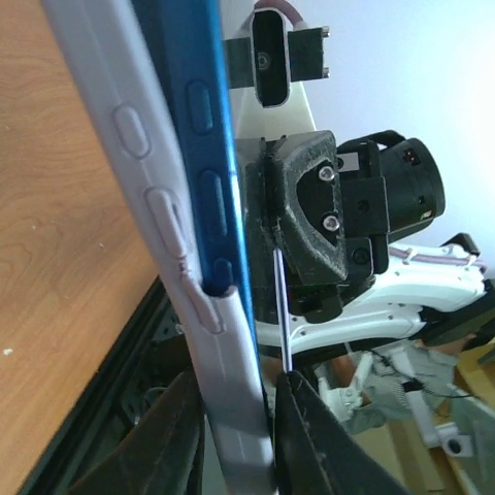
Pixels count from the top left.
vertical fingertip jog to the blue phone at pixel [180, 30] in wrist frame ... Up 7.5 centimetres.
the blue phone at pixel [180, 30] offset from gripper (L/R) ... Left 0.8 centimetres.
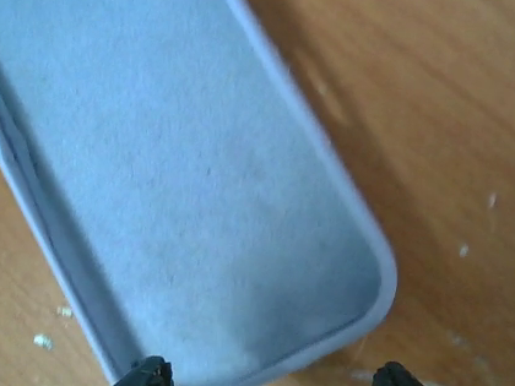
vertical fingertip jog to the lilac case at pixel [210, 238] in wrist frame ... Up 1.2 centimetres.
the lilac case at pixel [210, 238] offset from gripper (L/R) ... Left 1.6 centimetres.
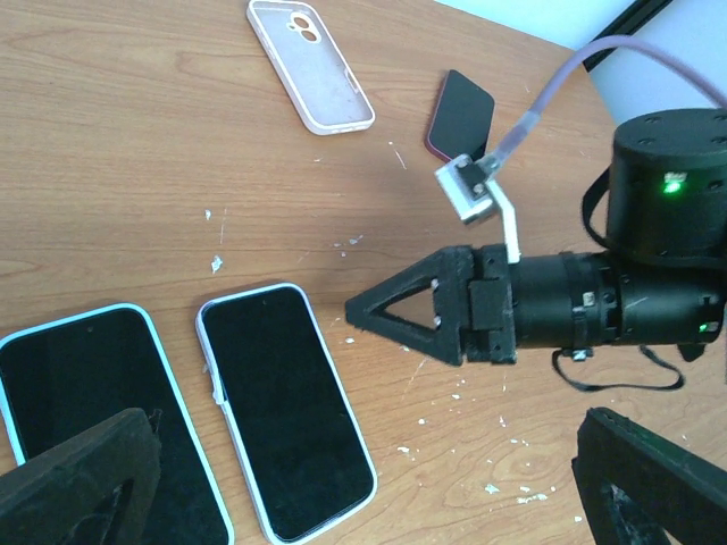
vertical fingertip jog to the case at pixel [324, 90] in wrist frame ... Up 5.4 centimetres.
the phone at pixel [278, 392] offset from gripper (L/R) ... Left 5.3 centimetres.
